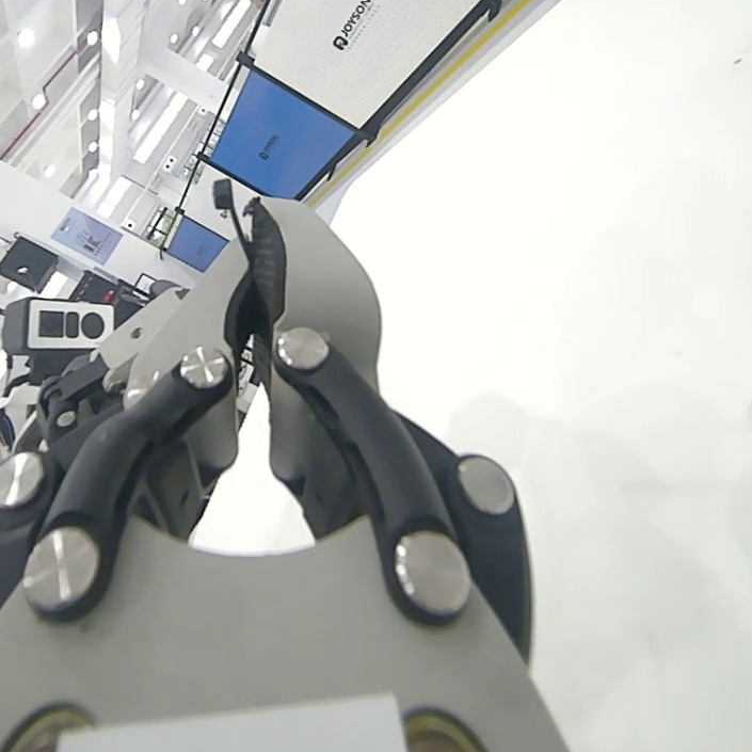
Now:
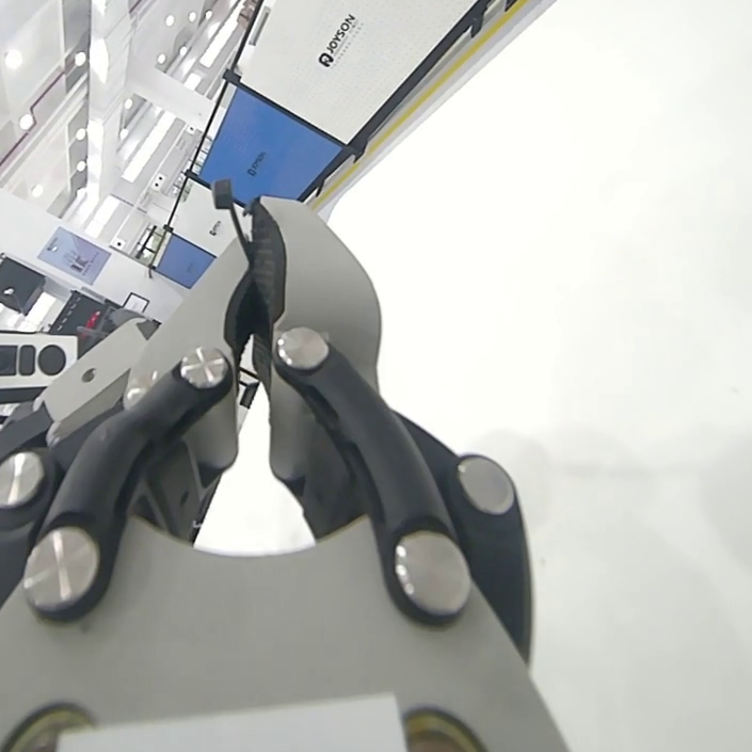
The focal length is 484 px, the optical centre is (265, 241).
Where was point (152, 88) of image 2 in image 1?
[163, 68]
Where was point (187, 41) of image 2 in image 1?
[199, 20]
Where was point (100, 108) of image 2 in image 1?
[112, 88]
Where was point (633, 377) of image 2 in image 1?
[608, 347]
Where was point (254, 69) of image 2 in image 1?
[267, 51]
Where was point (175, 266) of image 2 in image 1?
[186, 248]
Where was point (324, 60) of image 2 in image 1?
[338, 43]
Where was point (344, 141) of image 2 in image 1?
[356, 126]
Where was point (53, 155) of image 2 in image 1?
[66, 135]
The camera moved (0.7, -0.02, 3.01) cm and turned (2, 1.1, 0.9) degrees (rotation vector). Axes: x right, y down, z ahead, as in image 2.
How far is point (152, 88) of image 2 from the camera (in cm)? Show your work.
Match in image 1: (163, 68)
Lens distortion: small
Corrected for the turn = (163, 68) rotated by (-2, -1.1, -0.9) degrees = (152, 88)
Shift in x = 152 − 152 = 0 px, too small to triangulate
Depth ≈ 795.5 cm
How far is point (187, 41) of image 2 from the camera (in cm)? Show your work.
Match in image 1: (199, 20)
Lens distortion: small
Corrected for the turn = (199, 20) rotated by (-2, -1.1, -0.9) degrees = (187, 41)
Shift in x = 187 − 187 = 0 px, too small to triangulate
Depth ≈ 812.9 cm
